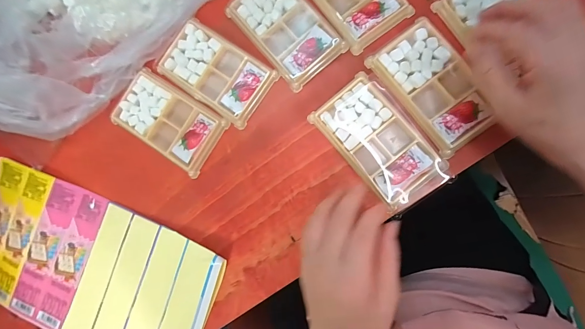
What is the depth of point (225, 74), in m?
0.339
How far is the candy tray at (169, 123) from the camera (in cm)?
34.7
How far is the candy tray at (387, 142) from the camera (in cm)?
30.9
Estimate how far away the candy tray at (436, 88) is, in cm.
30.2
